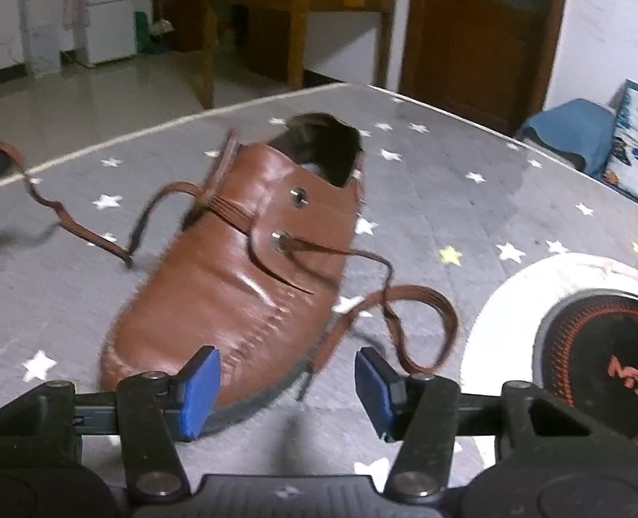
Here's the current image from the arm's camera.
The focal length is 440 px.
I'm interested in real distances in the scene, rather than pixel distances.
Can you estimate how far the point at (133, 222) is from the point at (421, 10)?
The estimated distance from the point at (133, 222) to the point at (421, 10) is 2294 mm.

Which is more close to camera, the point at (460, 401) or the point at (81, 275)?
Measured from the camera, the closer of the point at (460, 401) and the point at (81, 275) is the point at (460, 401).

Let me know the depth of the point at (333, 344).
The point at (333, 344) has a depth from the camera of 252 mm.

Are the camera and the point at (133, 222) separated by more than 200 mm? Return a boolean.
True

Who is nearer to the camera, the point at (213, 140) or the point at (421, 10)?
Of the point at (213, 140) and the point at (421, 10), the camera is closer to the point at (213, 140).

